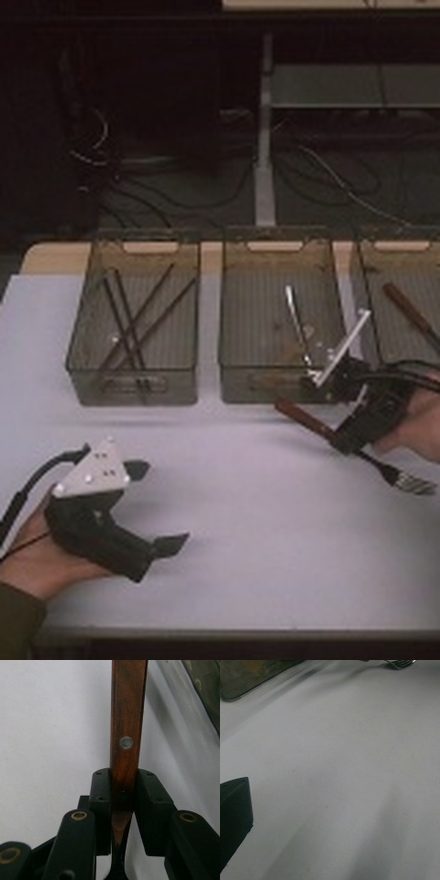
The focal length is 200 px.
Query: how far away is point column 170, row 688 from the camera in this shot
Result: 0.127 meters
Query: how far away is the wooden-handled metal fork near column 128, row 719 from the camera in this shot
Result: 0.082 meters
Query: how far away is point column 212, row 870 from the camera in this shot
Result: 0.047 meters
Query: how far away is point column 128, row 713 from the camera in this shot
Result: 0.081 meters
